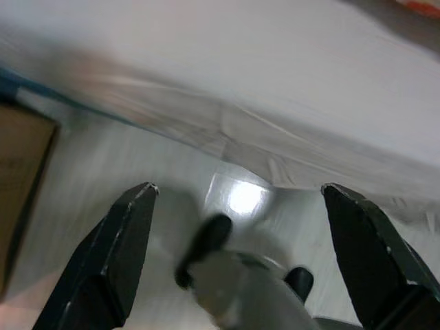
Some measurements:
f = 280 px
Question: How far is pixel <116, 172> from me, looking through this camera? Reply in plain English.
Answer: In camera coordinates, pixel <116, 172> has a depth of 670mm.

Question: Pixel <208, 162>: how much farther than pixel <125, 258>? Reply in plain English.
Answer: From the viewpoint, pixel <208, 162> is farther than pixel <125, 258> by approximately 612mm.

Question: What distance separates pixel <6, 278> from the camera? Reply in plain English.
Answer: From where the picture was taken, pixel <6, 278> is about 598mm away.

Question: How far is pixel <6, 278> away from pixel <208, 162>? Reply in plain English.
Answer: The Euclidean distance from pixel <6, 278> to pixel <208, 162> measures 509mm.

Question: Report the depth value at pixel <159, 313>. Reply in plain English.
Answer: The photo places pixel <159, 313> at a depth of 678mm.

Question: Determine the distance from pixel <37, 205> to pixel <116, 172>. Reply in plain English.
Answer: The 3D distance between pixel <37, 205> and pixel <116, 172> comes to 176mm.

